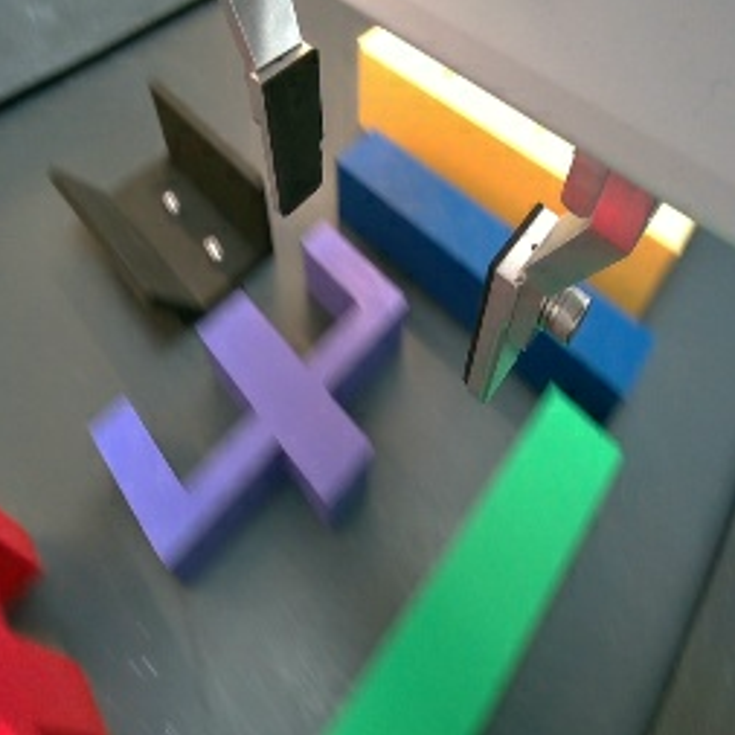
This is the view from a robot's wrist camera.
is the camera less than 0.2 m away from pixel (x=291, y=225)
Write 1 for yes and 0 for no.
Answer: 0
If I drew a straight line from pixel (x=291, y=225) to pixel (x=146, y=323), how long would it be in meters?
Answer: 0.110 m
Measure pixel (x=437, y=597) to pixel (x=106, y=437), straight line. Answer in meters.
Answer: ~0.163 m
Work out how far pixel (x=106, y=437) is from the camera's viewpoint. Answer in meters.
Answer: That's 0.214 m.
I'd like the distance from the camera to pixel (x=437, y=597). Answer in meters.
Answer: Roughly 0.180 m.
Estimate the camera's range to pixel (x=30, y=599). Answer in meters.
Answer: It's 0.210 m away.
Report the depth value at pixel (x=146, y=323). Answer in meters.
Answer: Roughly 0.282 m.
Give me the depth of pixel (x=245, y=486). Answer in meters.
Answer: Around 0.212 m.
